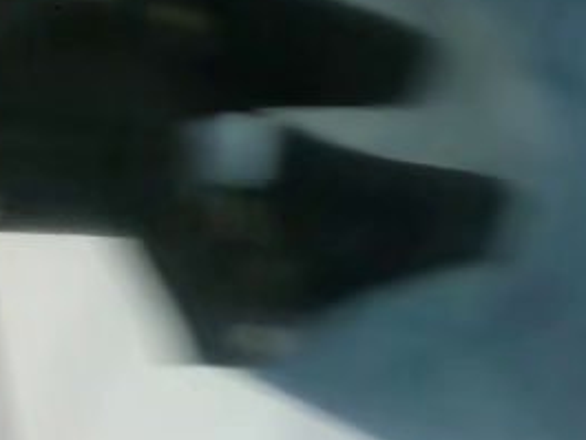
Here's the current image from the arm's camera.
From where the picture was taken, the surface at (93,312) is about 61.4 centimeters away.
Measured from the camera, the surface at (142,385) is 54.9 centimeters away.
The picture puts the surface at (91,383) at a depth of 61.1 centimeters.
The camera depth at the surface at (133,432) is 55.2 centimeters.
